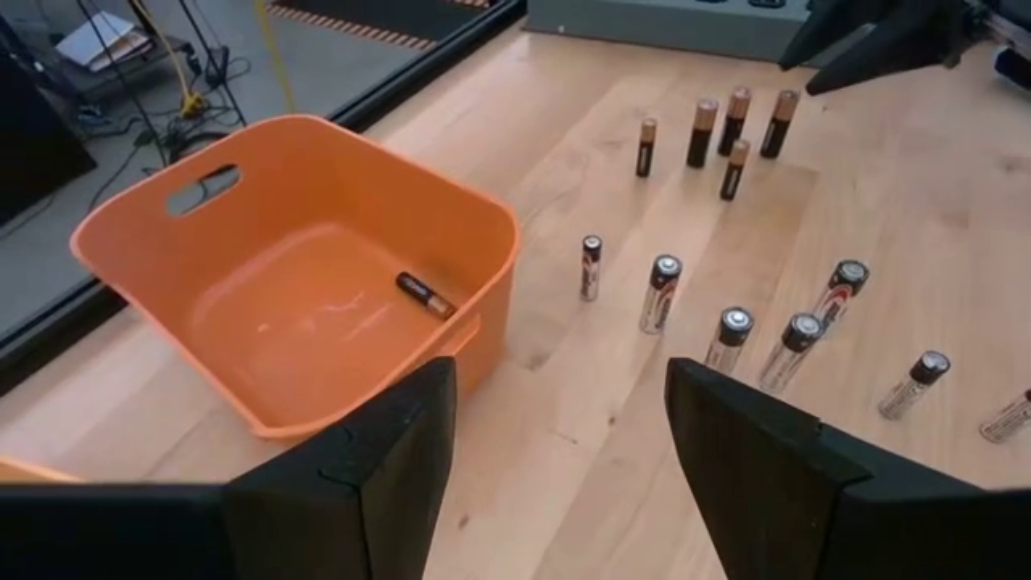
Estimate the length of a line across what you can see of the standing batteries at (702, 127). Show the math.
Real size ≈ 4.8 cm
Edges: (694, 166), (709, 98)
Apparent size = √((709 - 694)² + (166 - 98)²) = 70 px
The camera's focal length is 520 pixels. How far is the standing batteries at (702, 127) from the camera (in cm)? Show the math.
Distance = focal length · real size / apparent size = 520 · 4.8 / 70 = 35.7 cm
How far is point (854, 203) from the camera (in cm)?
35.0
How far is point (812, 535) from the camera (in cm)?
6.4
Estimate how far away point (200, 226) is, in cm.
30.5
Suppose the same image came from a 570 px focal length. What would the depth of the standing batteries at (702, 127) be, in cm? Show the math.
Distance = focal length · real size / apparent size = 570 · 4.8 / 70 = 39.1 cm
